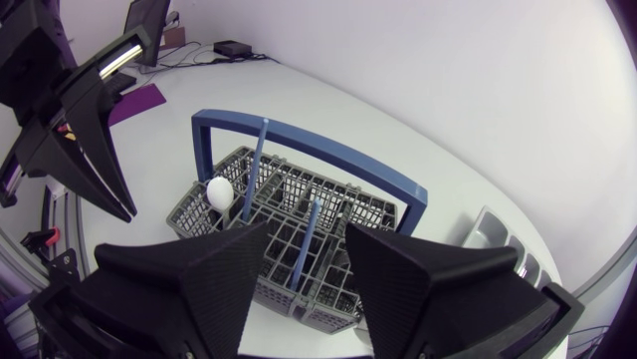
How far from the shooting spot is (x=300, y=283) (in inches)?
7.11

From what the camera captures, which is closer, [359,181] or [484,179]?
[359,181]

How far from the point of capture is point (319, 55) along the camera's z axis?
81.6 centimetres

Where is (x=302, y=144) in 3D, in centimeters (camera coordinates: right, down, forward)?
(-0.5, -1.7, 15.7)

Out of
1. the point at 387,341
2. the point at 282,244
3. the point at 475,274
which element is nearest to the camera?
the point at 475,274

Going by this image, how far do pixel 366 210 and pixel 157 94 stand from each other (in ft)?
2.60

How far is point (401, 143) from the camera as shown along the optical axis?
59.2 centimetres

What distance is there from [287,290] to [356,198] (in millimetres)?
135

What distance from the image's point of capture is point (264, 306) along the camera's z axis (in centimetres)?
25.0

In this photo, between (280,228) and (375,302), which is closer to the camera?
(375,302)

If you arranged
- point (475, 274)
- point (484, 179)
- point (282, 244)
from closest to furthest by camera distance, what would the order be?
point (475, 274)
point (282, 244)
point (484, 179)

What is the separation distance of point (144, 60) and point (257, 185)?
0.96m

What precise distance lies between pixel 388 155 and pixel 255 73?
24.82 inches

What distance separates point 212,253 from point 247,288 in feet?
0.14

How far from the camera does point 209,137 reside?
20.7 cm

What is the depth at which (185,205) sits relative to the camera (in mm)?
217

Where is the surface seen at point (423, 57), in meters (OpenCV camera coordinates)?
(0.339, -0.329, 0.554)

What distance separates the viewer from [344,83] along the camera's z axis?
2.610 ft

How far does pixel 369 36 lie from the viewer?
0.64 m

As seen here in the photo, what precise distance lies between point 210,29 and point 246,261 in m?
1.77

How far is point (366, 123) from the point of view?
64.6 centimetres

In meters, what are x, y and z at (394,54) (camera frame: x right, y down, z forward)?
(0.269, -0.358, 0.614)

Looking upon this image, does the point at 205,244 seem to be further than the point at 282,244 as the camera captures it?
No
